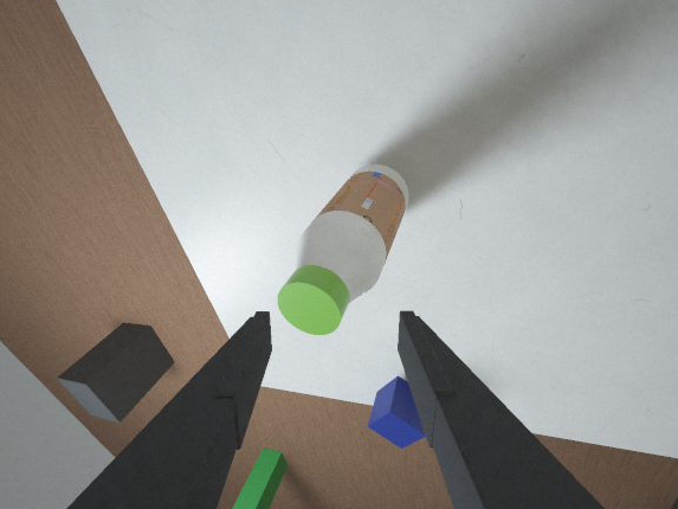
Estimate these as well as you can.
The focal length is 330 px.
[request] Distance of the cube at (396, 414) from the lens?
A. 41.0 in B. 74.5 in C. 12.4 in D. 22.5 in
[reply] C.
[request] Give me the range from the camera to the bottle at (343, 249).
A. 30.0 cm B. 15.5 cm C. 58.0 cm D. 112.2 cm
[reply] B.
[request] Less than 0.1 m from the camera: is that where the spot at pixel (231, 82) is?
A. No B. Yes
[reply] A.
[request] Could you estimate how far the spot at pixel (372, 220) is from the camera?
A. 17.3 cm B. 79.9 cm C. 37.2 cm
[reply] A.
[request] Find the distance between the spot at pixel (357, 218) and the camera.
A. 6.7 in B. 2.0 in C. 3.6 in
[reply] A.
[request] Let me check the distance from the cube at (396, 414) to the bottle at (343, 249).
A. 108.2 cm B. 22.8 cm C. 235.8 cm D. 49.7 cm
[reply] B.
